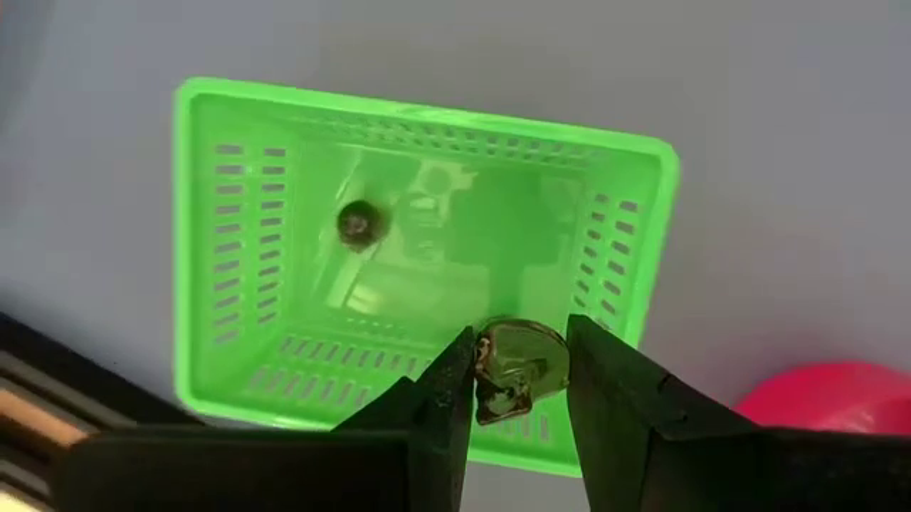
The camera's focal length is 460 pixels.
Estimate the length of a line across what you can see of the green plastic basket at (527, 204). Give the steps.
Actual size ≈ 15.3 cm
Edge pixels: (176, 242), (648, 305)
Size in pixels = √((648 − 176)² + (305 − 242)²) = 476 px
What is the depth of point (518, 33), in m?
0.18
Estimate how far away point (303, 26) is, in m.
0.19
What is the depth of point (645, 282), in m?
0.14
